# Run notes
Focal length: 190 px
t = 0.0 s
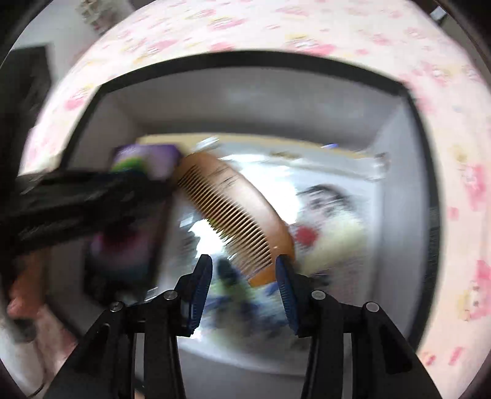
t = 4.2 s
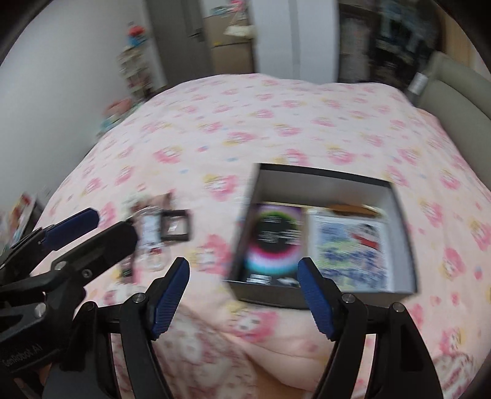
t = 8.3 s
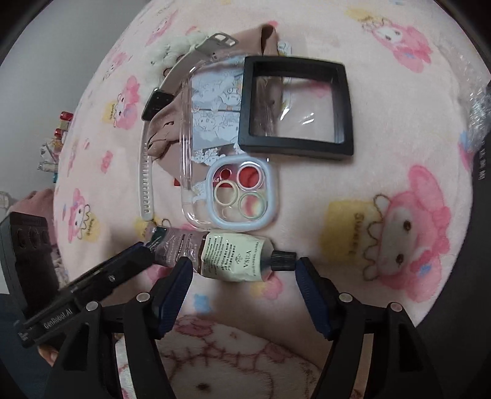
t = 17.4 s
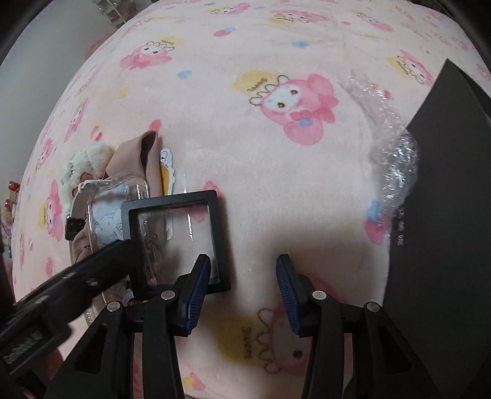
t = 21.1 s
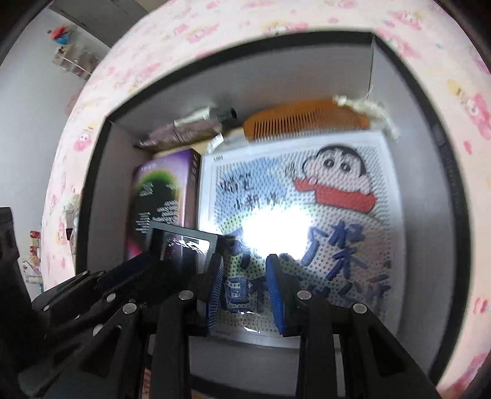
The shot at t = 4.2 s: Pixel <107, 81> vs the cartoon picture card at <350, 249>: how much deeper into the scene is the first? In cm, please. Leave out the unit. 112.4
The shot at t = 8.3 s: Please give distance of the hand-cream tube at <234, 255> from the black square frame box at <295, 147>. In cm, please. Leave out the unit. 7.2
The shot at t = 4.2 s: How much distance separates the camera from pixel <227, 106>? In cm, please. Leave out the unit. 76.0
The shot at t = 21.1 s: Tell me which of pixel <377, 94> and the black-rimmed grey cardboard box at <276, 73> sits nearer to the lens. pixel <377, 94>
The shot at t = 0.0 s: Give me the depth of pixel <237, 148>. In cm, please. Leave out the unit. 14.2
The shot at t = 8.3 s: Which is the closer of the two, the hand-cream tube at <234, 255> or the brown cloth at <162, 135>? hand-cream tube
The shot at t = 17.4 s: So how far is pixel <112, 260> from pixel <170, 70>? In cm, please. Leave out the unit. 21.1
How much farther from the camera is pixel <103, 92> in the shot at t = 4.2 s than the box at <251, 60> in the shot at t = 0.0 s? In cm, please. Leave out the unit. 134.4
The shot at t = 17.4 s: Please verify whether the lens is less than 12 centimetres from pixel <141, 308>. Yes
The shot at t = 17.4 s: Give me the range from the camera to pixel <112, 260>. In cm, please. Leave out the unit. 8.6
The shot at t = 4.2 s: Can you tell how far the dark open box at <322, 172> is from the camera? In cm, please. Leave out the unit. 34.3
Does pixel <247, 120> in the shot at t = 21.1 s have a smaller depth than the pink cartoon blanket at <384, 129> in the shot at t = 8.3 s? No
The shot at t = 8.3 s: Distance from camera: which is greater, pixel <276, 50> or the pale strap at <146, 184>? pale strap at <146, 184>
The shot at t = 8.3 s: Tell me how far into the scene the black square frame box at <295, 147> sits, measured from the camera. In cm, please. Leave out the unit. 9.4
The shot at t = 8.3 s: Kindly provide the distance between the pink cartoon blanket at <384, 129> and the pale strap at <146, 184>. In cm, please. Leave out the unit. 20.8
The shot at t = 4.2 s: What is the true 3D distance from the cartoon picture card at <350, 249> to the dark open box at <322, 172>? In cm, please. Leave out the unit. 15.6
